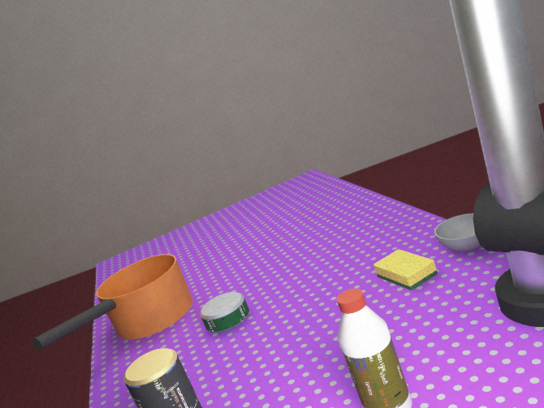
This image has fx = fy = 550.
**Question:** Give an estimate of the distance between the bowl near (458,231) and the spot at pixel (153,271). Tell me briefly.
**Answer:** Approximately 24.7 in.

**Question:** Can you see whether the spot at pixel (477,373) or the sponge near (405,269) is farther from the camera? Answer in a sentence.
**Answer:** The farther one is the sponge near (405,269).

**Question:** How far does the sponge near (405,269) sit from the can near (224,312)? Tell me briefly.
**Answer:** Roughly 12.3 in.

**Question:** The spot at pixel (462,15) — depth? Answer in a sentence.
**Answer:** It's 24.1 in away.

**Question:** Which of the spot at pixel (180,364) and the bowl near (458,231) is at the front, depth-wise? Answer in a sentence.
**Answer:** The spot at pixel (180,364) sits closer.

